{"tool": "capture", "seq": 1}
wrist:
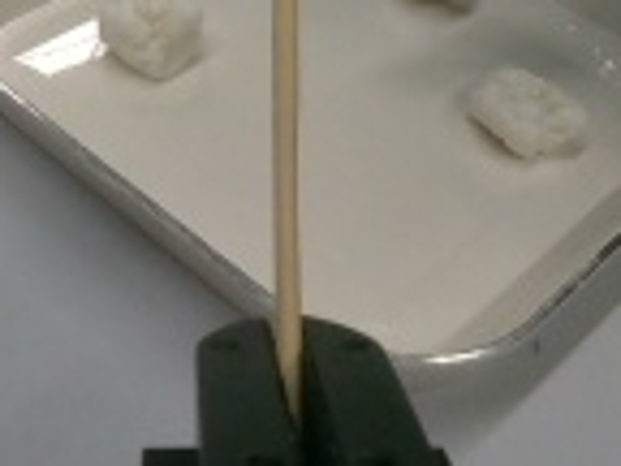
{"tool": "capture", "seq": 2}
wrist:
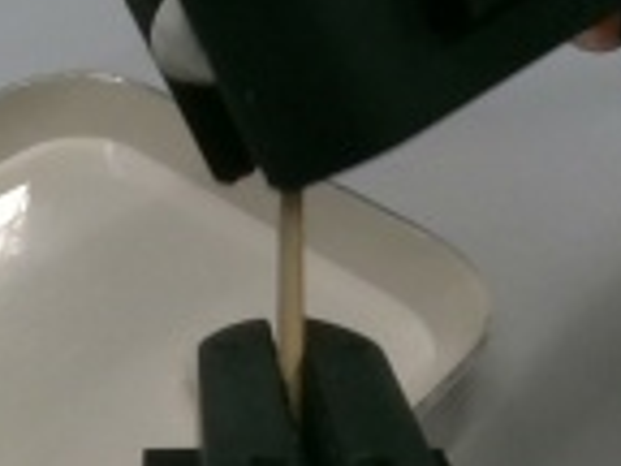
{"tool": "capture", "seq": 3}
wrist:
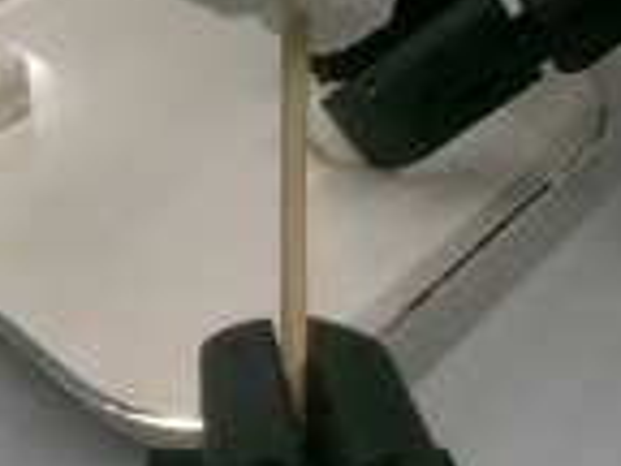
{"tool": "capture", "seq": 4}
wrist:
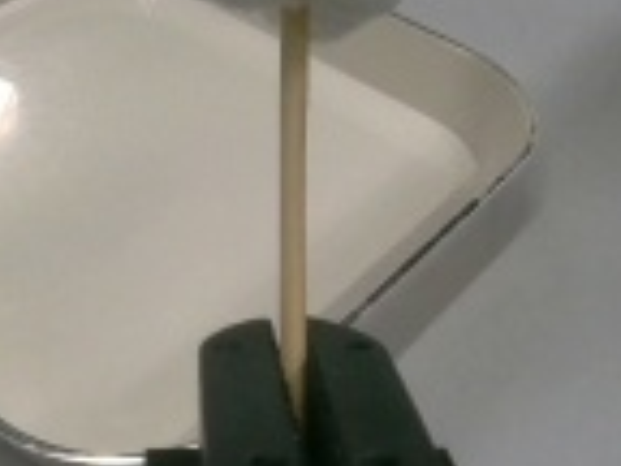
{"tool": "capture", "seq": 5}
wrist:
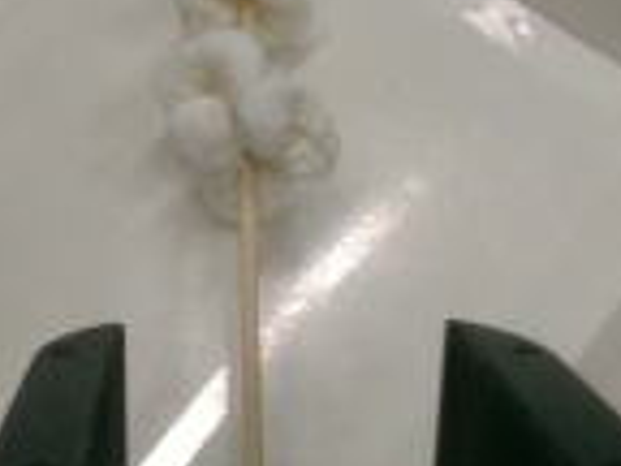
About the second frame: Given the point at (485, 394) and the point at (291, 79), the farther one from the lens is the point at (485, 394).
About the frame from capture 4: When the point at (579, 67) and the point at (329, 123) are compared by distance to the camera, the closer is the point at (329, 123).
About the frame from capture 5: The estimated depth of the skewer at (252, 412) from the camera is fourteen centimetres.
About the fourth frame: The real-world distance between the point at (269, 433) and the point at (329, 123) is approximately sixteen centimetres.
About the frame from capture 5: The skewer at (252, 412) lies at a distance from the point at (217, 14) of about eight centimetres.
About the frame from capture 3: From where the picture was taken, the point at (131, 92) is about twenty-three centimetres away.
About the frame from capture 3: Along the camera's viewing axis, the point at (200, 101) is twenty-three centimetres out.
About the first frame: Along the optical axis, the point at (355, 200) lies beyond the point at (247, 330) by ten centimetres.
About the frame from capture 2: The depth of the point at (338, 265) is twenty-four centimetres.
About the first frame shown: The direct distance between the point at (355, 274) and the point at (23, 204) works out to seven centimetres.
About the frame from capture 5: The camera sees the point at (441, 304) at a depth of sixteen centimetres.
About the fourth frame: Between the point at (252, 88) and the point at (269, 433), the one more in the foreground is the point at (269, 433).
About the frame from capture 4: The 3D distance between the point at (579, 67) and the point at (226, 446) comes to twenty-two centimetres.
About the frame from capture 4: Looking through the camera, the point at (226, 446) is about eight centimetres away.
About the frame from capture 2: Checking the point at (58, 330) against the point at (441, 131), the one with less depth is the point at (58, 330).
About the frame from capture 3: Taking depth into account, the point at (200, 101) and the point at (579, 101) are nine centimetres apart.
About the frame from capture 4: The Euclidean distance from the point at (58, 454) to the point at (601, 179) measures sixteen centimetres.
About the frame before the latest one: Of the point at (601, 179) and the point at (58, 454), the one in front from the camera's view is the point at (58, 454).
